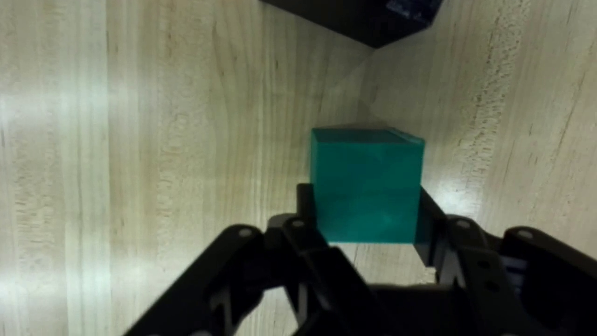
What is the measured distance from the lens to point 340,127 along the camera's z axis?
0.188 metres

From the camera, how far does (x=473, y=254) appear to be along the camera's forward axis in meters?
0.099

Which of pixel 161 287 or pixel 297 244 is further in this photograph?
pixel 161 287

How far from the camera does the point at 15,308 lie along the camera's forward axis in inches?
8.22

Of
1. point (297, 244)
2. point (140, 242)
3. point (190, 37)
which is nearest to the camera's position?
point (297, 244)

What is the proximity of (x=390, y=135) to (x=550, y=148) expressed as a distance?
104 millimetres

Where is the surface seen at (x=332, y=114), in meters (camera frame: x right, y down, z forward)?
(0.018, -0.029, 0.186)

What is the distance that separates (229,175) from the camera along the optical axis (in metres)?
0.192

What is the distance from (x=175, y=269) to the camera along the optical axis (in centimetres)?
20.5

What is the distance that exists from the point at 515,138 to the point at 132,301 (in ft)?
0.803

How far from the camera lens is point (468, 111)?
7.38 inches

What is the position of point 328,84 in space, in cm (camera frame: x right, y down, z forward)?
(1.6, -4.5, 18.2)

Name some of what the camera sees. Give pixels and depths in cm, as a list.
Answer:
- green cube (366, 191): 14.4 cm

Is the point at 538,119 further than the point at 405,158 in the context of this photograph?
Yes

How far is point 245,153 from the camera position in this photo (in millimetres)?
190

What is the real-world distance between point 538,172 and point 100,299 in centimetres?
27.1

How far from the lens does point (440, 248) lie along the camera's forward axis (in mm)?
128

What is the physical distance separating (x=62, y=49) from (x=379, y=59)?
0.535 ft
